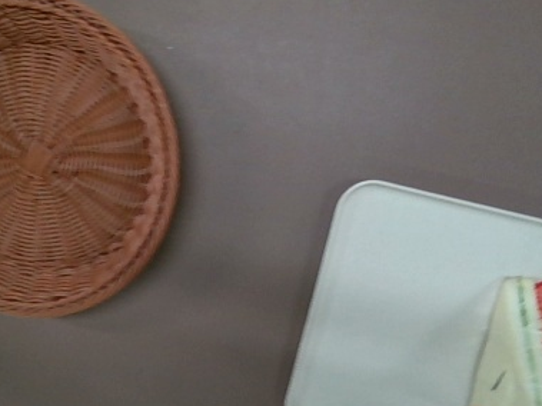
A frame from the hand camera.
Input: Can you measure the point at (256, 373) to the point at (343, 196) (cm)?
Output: 20.1 cm
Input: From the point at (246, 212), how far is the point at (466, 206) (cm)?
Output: 20.8 cm
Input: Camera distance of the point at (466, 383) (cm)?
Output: 54.4 cm
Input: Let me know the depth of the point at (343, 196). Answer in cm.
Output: 52.8 cm
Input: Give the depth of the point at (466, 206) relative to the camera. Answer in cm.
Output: 53.1 cm
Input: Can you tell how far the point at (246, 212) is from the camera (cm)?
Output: 54.4 cm
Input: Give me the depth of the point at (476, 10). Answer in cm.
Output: 52.0 cm
